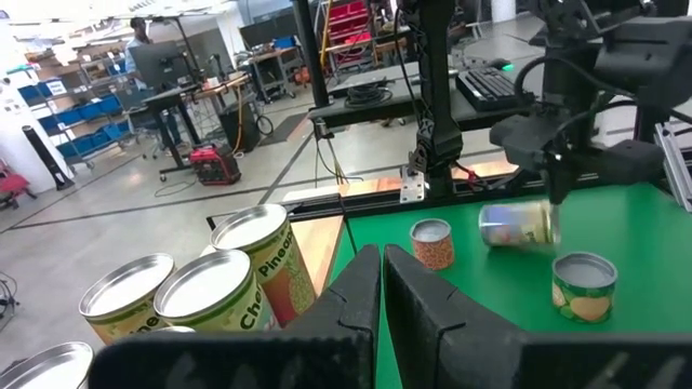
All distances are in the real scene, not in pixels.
Any idea how far pixel x=595, y=180 is from pixel x=106, y=107?
Answer: The 3D distance between pixel x=595, y=180 and pixel x=106, y=107 comes to 6.285 m.
what is distance between pixel x=361, y=279 and pixel x=667, y=246
Answer: The direct distance between pixel x=361, y=279 and pixel x=667, y=246 works out to 0.597 m.
i need the depth for pixel x=229, y=189
Answer: The distance from the camera to pixel x=229, y=189 comes out to 3.451 m.
How much further away from here is pixel x=420, y=174 than pixel x=609, y=208?
Answer: The front-to-back separation from pixel x=609, y=208 back to pixel x=420, y=174 is 0.236 m.
